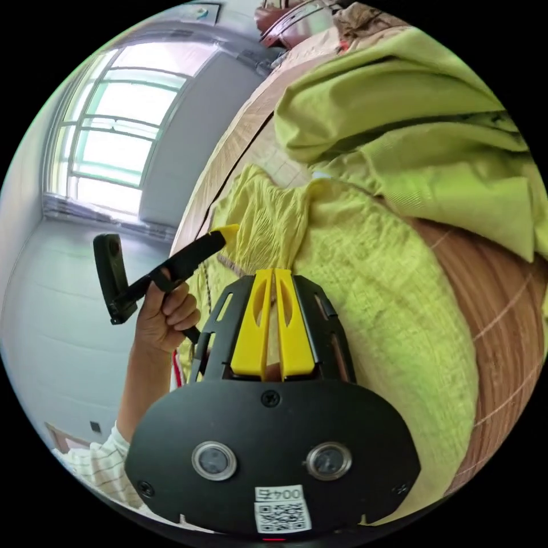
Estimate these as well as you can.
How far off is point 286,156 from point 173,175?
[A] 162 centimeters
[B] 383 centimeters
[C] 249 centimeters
C
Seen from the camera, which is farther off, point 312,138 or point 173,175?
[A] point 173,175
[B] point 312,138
A
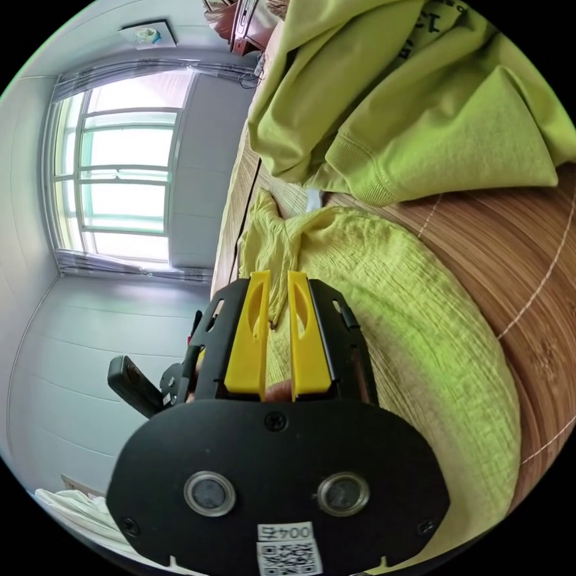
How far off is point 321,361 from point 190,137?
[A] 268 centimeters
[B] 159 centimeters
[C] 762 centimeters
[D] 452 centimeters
A
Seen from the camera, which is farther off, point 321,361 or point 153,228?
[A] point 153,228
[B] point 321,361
A
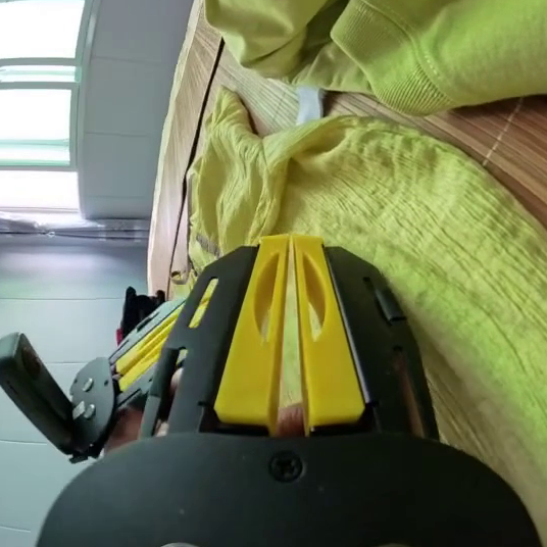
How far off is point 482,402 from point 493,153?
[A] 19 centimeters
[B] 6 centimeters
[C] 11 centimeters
C
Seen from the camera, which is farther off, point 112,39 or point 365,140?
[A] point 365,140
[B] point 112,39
B
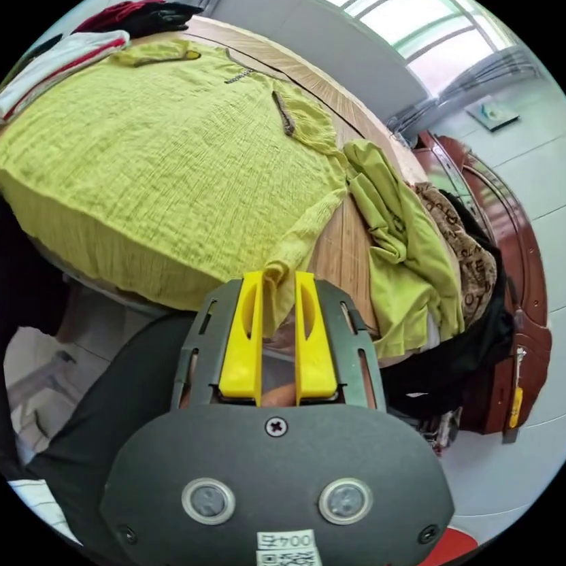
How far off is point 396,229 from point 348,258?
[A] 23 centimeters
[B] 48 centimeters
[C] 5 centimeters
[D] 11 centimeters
A
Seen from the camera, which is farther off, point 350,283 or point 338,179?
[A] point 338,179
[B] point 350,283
A
